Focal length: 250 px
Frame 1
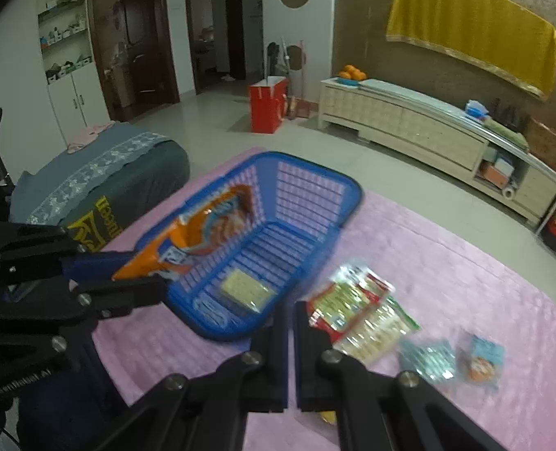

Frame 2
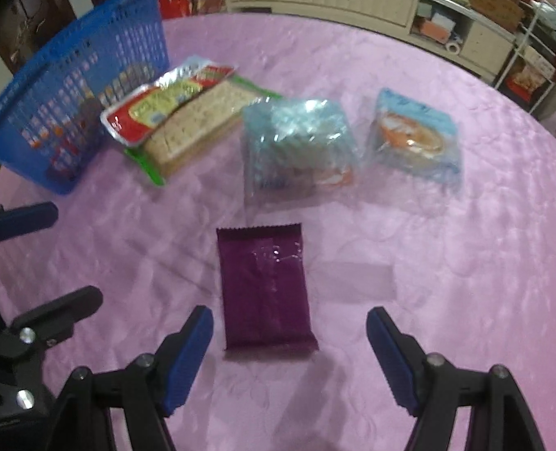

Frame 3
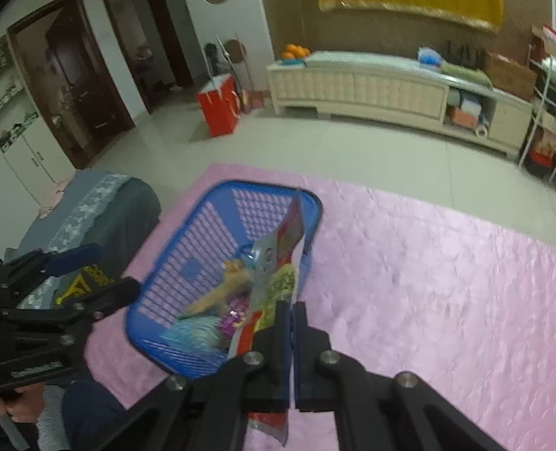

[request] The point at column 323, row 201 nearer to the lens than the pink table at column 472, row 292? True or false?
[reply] False
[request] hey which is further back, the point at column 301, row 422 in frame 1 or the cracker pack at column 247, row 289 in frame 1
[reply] The cracker pack at column 247, row 289 in frame 1
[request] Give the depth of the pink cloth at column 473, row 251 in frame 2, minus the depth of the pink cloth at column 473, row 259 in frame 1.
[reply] -220mm
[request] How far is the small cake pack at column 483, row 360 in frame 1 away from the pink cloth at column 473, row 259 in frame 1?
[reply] ~220mm
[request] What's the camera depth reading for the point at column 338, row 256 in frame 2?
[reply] ~155mm
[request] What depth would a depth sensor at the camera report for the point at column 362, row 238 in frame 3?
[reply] ~409mm
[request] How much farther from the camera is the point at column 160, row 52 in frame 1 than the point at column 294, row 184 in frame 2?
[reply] 1940mm
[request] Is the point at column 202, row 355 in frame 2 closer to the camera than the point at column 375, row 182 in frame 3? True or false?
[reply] True
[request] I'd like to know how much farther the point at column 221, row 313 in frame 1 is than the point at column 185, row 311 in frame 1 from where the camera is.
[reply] ~118mm
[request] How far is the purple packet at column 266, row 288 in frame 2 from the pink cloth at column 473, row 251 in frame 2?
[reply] ~158mm
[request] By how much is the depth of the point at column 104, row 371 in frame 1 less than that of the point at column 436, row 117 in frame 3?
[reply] 943mm
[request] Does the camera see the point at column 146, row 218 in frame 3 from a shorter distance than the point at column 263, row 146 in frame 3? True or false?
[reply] True
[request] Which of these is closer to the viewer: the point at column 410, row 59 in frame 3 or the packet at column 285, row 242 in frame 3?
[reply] The packet at column 285, row 242 in frame 3
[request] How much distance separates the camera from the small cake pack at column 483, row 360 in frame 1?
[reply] ~211mm
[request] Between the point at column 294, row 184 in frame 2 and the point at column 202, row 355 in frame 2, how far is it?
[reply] ~122mm
